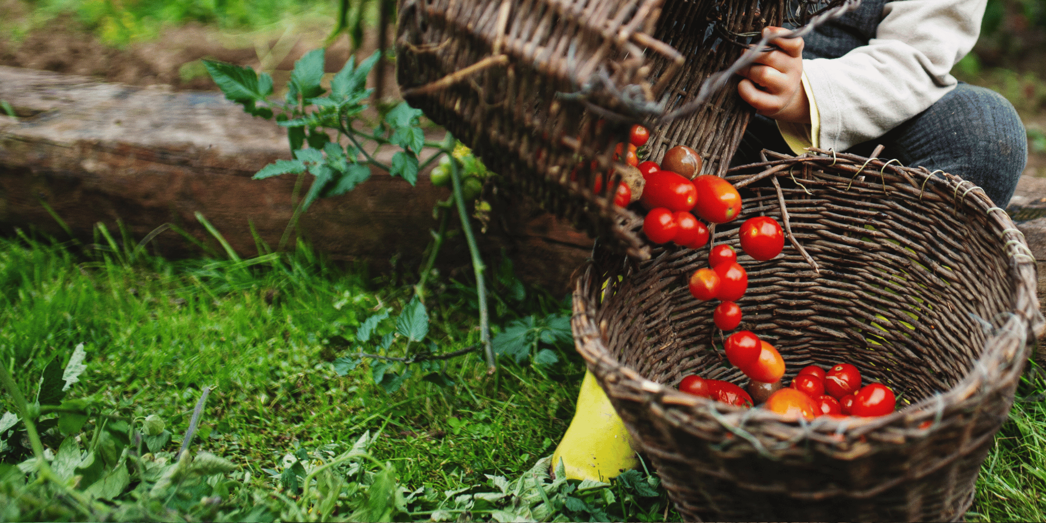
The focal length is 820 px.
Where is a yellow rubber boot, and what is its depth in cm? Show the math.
Location: (595, 438)
Edge pixels: (591, 372), (596, 480)
Size in the image = √((596 − 591)² + (480 − 372)²) = 108 px
True size ≈ 8.0 cm
Distance = focal length × true size / size in the image = 820 × 8.0 / 108 = 60.7 cm
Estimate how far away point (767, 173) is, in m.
0.622
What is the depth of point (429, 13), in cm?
52.1
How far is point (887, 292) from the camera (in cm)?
63.4
